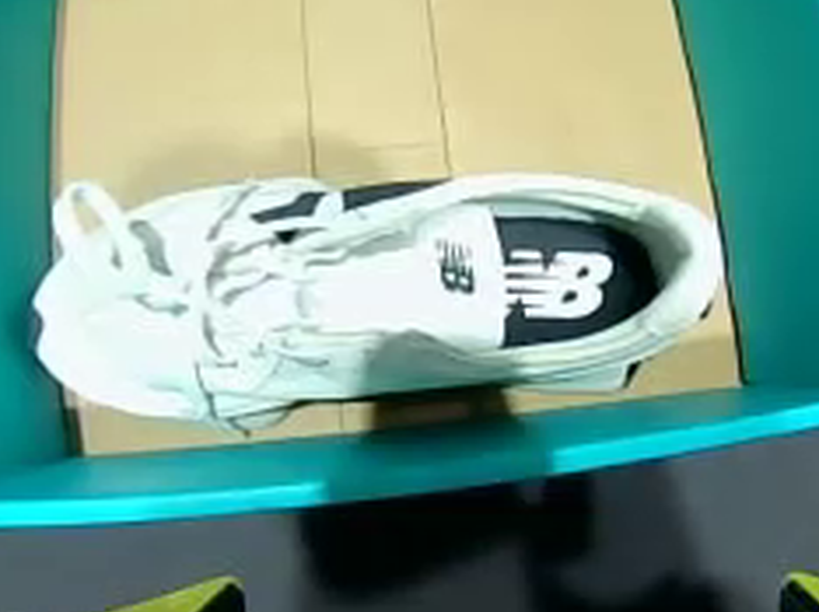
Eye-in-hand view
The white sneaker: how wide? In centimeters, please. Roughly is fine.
7 centimetres.

